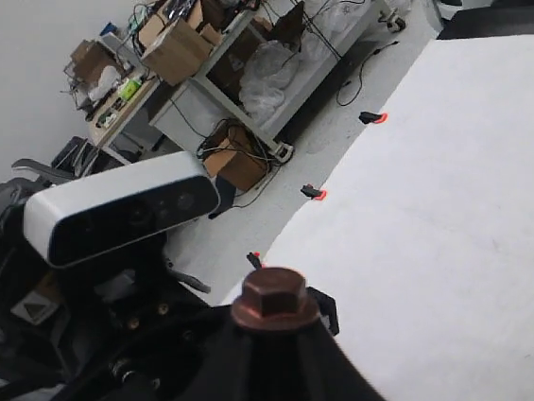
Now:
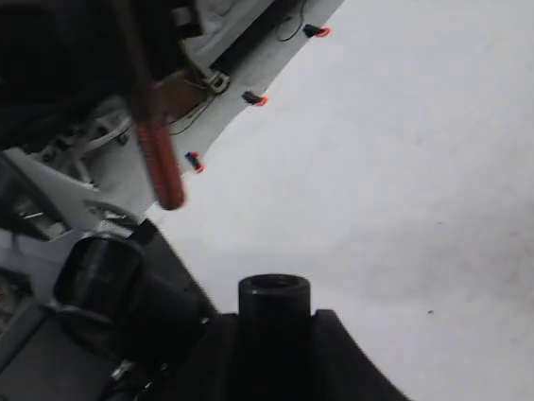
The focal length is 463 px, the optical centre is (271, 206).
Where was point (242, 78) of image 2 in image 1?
[306, 146]
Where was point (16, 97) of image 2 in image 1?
moved
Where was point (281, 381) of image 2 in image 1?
moved
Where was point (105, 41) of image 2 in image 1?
moved
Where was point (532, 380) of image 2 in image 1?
out of view
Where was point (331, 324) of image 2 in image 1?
on the gripper
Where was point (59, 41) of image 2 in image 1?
moved
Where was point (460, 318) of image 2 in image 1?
out of view
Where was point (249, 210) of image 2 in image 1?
hidden
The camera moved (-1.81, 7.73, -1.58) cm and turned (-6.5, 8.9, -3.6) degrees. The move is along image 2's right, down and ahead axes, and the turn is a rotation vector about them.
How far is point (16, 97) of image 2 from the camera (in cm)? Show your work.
In image 1: it moved, so can't triangulate
Depth ≈ 14.2 cm
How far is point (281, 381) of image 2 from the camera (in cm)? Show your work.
In image 1: it moved, so can't triangulate
Depth ≈ 10.6 cm
